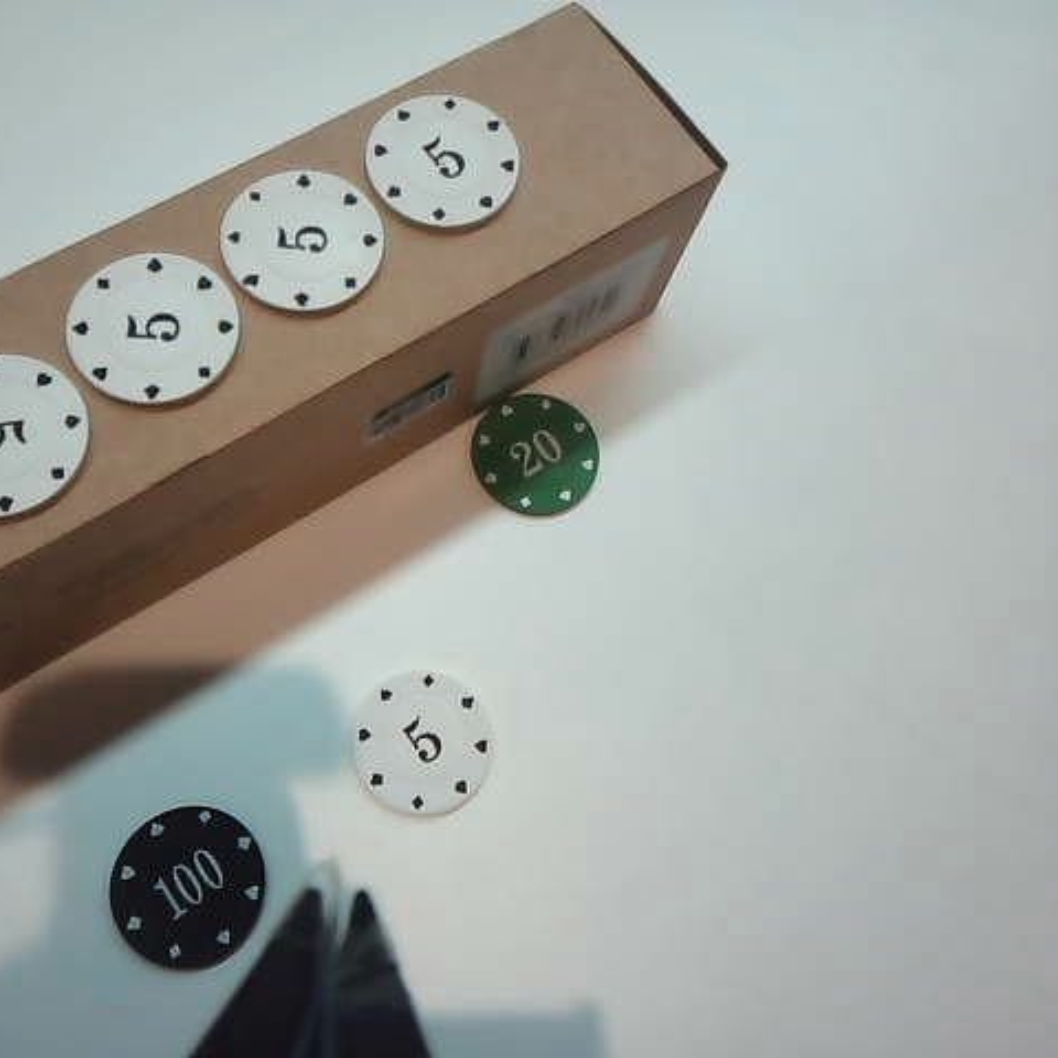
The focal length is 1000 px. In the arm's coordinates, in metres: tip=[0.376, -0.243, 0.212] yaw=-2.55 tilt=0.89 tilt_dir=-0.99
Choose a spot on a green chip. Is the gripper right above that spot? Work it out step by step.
Green chip: at (538, 455)
Spot straight below the gripper: (374, 938)
Gap right in the picture ≈ 0.043 m
Gap up in the picture ≈ 0.135 m
Picture right, in the arm's axes = (cos(yaw), sin(yaw)) = (cos(-2.55), sin(-2.55)) = (-0.830, -0.558)
Picture up, in the arm's axes = (-sin(yaw), cos(yaw)) = (0.558, -0.830)
Move = gap right × picture right + gap up × picture up = 0.043 × (-0.830, -0.558) + 0.135 × (0.558, -0.830) = (0.040, -0.136) m
Goal = tip + move = (0.376, -0.243) + (0.040, -0.136) = (0.416, -0.379) m
Length of the move = √(0.040² + (-0.136)²) = 0.142 m
Lined up (within 0.02 m)? 0.142 ≥ 0.02, so no
